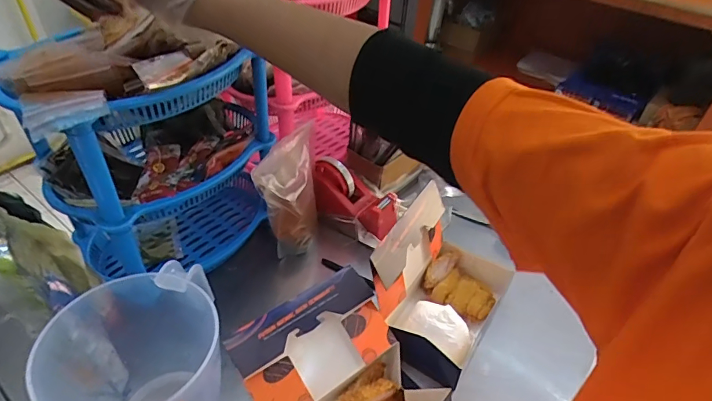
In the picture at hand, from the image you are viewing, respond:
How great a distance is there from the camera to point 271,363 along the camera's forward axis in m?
0.483

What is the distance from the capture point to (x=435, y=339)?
1.837 feet

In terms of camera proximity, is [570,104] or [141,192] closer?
[570,104]

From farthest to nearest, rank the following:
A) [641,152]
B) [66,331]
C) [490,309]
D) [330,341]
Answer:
[490,309], [330,341], [66,331], [641,152]

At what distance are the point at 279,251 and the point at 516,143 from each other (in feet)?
1.560

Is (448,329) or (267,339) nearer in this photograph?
(267,339)

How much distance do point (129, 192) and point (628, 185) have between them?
56.4cm

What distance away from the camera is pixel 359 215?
0.711 meters

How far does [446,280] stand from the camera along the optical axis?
0.638 meters

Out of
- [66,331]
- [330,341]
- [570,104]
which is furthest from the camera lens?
[330,341]

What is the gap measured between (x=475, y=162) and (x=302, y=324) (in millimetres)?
300

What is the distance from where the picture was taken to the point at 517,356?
587 mm

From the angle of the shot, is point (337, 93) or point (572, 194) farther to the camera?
point (337, 93)

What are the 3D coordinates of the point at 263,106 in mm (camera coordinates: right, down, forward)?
(-126, -127, 609)

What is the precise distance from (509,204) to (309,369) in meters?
0.311

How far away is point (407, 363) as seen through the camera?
0.579 meters

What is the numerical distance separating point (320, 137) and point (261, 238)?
10.76 inches

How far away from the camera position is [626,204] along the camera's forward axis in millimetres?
240

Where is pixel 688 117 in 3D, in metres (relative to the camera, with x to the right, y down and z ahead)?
(1.592, -0.398, 2.156)

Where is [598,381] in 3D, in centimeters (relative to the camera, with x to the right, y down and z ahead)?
(13.1, 9.8, 24.4)

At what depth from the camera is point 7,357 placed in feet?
1.830

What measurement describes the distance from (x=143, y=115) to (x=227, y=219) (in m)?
0.316

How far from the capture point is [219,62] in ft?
1.629
